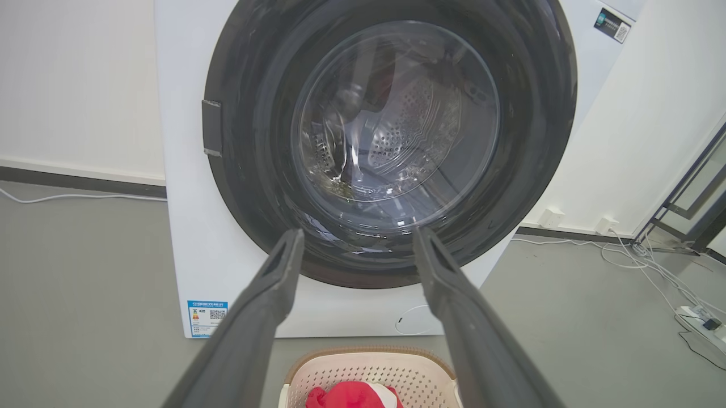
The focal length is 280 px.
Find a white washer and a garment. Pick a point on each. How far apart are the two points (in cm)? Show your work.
White washer: pixel (313, 72), depth ~ 33.3 cm
Garment: pixel (376, 394), depth ~ 46.7 cm
Difference in the image plane ~ 49.8 cm
Depth difference = 46.7 - 33.3 = 13.4 cm
Total distance = sqrt(difference in the image plane**2 + depth difference**2) = sqrt(49.8**2 + 13.4**2) = 51.6 cm
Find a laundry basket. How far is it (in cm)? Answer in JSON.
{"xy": [406, 369], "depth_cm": 50.1}
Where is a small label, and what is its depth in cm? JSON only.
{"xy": [207, 312], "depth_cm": 50.5}
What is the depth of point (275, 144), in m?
0.361
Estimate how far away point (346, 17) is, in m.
0.299
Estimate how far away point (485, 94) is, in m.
0.384
